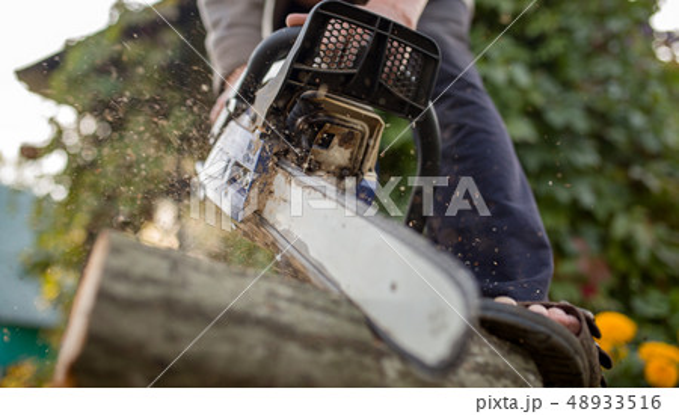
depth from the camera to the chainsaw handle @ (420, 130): 71.4 cm
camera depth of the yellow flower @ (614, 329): 91.1 cm
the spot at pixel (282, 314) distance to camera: 41.0 cm
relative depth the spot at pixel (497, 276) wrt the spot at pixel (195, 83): -35.4 cm
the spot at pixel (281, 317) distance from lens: 40.8 cm
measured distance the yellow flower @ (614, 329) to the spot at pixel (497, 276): 25.3 cm
